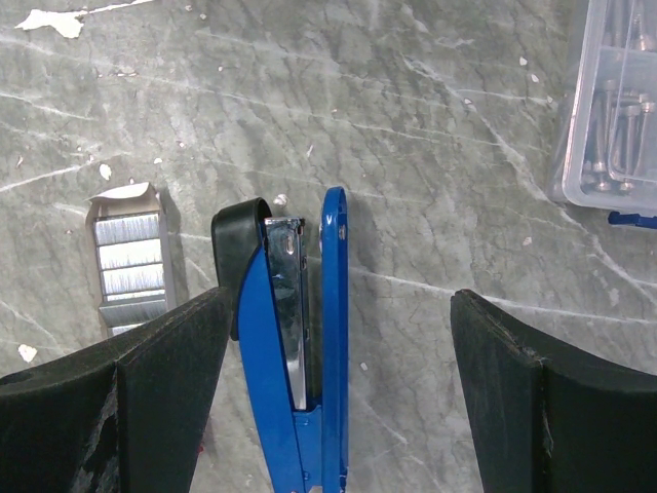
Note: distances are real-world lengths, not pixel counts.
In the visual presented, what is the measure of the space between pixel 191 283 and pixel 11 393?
0.593 ft

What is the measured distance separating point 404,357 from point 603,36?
177 millimetres

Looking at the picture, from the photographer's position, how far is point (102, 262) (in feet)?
0.777

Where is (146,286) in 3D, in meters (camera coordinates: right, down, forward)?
(-0.092, 0.020, 0.232)

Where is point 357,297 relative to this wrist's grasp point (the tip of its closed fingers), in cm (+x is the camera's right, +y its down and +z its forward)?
(1.2, 0.9, 8.6)

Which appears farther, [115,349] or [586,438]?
[115,349]

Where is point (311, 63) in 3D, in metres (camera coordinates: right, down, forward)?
(-0.009, -0.096, 0.233)

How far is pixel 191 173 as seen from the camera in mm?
240

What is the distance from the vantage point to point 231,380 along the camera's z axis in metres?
0.242

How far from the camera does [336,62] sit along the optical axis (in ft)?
0.761

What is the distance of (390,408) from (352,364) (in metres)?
0.031

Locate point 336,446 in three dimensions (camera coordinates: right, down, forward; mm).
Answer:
(4, 95, 212)

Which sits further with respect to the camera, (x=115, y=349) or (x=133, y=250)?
(x=133, y=250)

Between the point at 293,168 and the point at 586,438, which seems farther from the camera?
the point at 293,168

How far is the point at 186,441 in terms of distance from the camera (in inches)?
4.51

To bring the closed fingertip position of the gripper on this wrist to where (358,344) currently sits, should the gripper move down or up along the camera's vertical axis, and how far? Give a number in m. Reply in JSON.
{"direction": "down", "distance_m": 0.034}

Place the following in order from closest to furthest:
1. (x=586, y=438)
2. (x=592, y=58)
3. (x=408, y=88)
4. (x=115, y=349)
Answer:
1. (x=586, y=438)
2. (x=115, y=349)
3. (x=592, y=58)
4. (x=408, y=88)

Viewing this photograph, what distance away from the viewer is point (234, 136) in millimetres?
237

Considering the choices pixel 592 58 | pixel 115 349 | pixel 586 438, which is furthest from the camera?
pixel 592 58

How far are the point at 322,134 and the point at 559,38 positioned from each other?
133mm

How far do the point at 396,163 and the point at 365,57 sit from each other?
58 mm

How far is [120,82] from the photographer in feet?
0.792

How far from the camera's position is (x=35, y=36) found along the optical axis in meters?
0.244

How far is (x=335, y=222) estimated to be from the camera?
19.8cm

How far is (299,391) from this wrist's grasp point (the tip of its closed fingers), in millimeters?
85

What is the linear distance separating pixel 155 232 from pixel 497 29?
0.674 ft

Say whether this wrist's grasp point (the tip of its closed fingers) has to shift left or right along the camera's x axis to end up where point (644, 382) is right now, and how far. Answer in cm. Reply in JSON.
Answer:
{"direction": "right", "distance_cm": 4.5}
